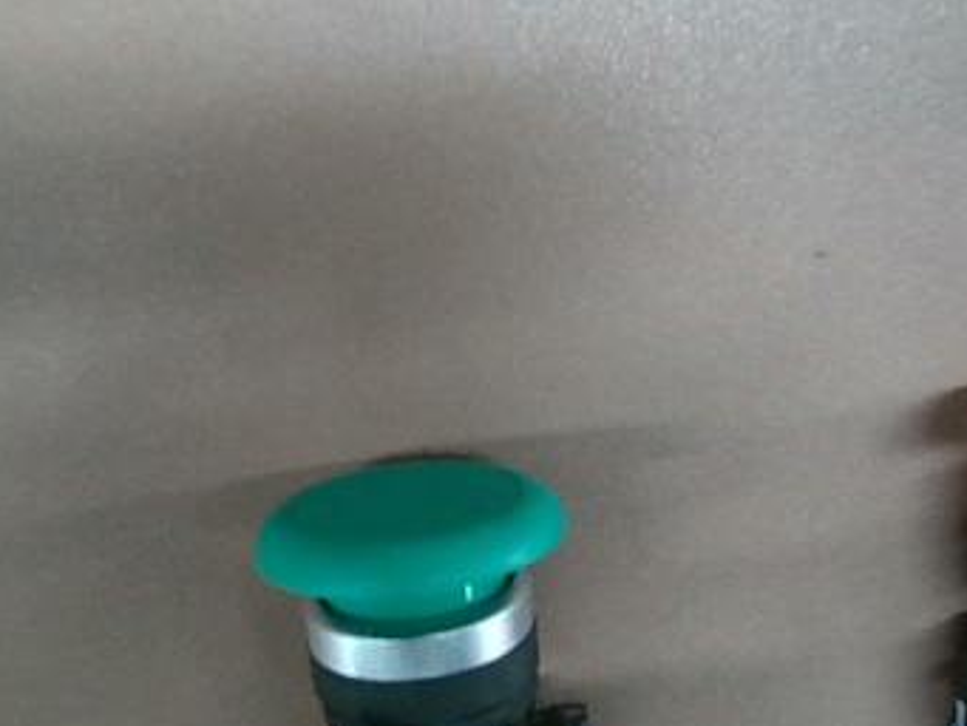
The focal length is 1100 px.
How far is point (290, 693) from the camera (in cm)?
16.0
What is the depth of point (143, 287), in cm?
14.2
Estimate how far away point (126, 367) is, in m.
0.14
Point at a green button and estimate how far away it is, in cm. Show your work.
Position in the image: (404, 545)
Edge pixels: (256, 557), (558, 537)
Size in the image = sqrt((558 - 256)^2 + (557 - 537)^2) = 303 px
Physical size ≈ 3.8 cm
Depth = focal length * physical size / size in the image = 1100 * 3.8 / 303 = 13.8 cm
